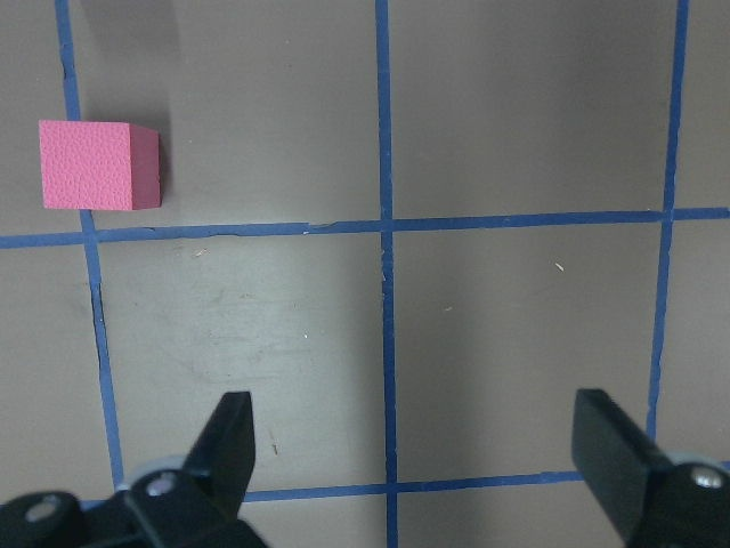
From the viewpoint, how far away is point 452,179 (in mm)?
437

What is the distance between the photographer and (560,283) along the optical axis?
0.46 metres

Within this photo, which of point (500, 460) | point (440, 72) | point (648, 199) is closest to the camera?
point (440, 72)

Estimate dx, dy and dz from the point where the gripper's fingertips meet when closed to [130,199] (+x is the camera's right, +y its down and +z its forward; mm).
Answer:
(-180, -89, 208)

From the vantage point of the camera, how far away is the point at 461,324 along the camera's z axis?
45.9cm

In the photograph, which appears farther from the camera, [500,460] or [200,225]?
[500,460]

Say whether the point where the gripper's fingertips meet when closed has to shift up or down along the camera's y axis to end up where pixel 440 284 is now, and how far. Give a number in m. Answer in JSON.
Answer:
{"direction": "up", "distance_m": 0.028}

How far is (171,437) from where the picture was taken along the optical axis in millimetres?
463

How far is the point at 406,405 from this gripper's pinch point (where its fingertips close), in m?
0.32

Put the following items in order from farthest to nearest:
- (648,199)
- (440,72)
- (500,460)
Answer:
(500,460) → (648,199) → (440,72)

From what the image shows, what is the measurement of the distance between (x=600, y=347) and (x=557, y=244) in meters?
0.10

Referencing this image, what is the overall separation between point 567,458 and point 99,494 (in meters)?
0.42

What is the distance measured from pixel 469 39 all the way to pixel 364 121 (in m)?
0.10

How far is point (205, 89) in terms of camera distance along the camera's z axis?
1.356 feet

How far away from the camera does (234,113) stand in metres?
0.42

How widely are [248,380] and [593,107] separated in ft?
1.20

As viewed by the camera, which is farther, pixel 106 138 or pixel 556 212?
pixel 556 212

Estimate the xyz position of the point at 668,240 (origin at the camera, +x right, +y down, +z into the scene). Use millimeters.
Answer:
(253, -28, 457)

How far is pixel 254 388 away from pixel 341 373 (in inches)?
2.97

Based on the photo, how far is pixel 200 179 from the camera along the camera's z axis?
42.5 centimetres

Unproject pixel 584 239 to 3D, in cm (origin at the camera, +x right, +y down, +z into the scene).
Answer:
(17.8, -2.8, 45.2)

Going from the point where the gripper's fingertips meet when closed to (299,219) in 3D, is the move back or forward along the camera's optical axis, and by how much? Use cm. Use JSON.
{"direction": "forward", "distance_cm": 27.6}

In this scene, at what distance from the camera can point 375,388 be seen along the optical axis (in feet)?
1.53

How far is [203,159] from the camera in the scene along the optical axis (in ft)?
1.39

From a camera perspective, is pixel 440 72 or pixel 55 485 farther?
pixel 55 485

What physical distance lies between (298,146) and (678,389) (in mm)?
399

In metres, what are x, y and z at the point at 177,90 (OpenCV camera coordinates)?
(-0.152, -0.141, 0.412)
